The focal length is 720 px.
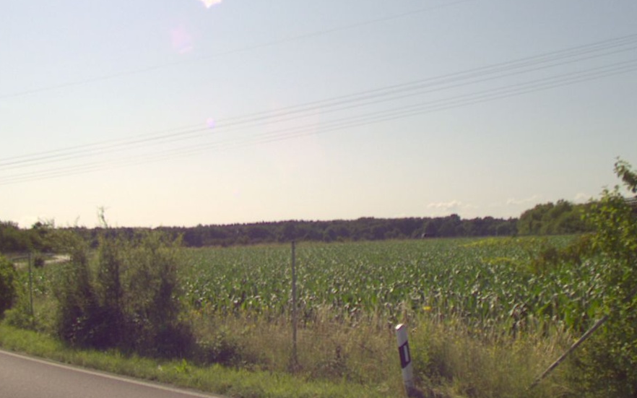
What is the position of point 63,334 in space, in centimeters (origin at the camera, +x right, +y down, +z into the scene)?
(-550, 284, 1496)

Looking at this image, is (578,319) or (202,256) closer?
(578,319)

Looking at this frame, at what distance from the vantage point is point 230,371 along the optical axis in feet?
35.3

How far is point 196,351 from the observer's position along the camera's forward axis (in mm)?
11915

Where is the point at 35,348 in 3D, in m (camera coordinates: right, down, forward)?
(-5.41, 2.76, 13.17)

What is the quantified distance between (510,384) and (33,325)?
41.5 feet

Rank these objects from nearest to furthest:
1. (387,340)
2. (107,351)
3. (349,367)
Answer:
(349,367) → (387,340) → (107,351)

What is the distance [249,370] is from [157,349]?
7.59 ft

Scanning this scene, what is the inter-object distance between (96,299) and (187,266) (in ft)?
6.92

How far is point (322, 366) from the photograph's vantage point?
10116 millimetres

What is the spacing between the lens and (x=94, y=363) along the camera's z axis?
11324 millimetres

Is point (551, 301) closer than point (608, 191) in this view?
No

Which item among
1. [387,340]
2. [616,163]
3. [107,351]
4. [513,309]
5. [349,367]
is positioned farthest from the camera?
[107,351]

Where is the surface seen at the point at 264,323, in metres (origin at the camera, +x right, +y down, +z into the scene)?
(-1.07, 2.36, 13.80)

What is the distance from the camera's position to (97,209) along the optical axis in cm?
1427

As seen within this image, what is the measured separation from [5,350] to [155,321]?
12.2 ft

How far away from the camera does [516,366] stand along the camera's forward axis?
8.47 m

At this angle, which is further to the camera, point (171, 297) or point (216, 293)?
point (216, 293)

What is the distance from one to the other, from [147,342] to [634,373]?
8.06 meters

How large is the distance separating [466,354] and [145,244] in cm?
736

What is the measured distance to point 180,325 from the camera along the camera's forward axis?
12.2 metres

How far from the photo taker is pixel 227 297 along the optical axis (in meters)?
16.2

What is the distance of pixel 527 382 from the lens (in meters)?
7.97
